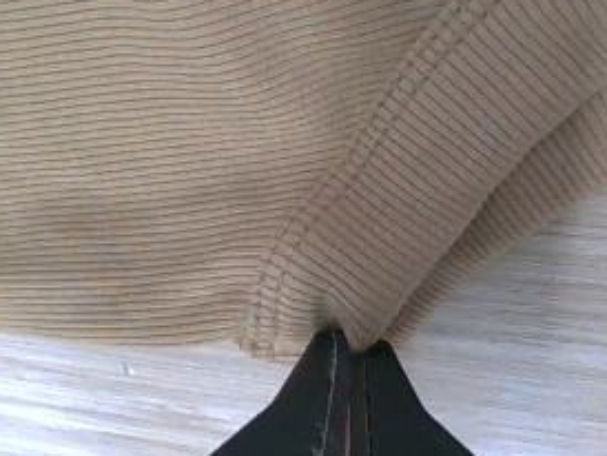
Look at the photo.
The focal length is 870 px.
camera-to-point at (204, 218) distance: 15.9 centimeters
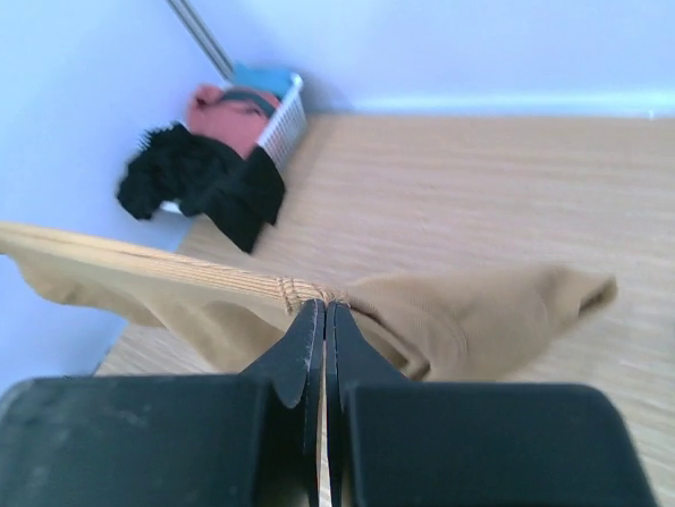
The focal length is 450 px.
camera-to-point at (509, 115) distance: 72.5 centimeters
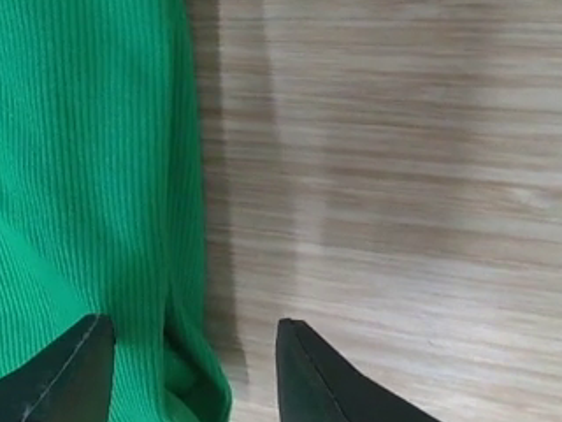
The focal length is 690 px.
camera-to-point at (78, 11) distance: 14.0 centimeters
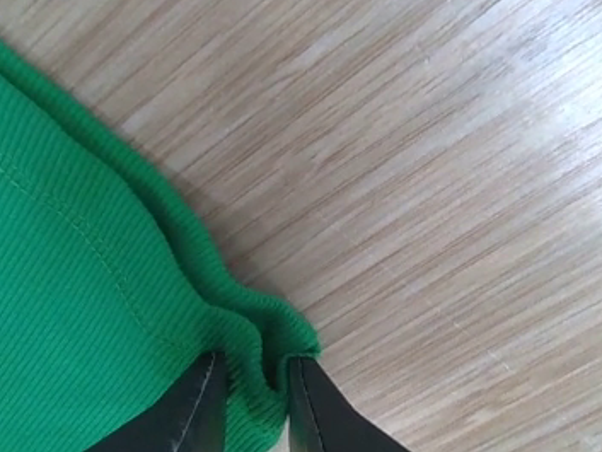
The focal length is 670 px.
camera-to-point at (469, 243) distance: 14.1 centimeters
